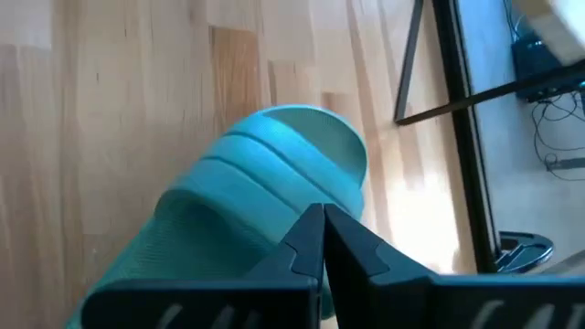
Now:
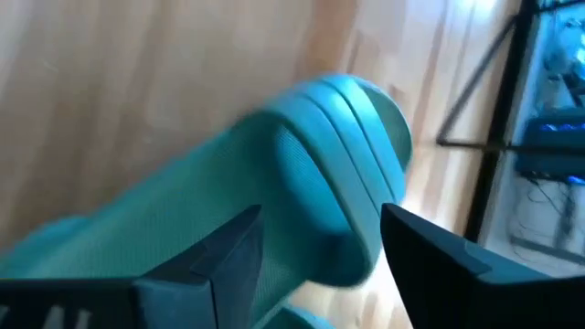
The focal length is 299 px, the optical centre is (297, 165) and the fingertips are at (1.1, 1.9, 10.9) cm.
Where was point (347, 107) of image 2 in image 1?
[263, 147]
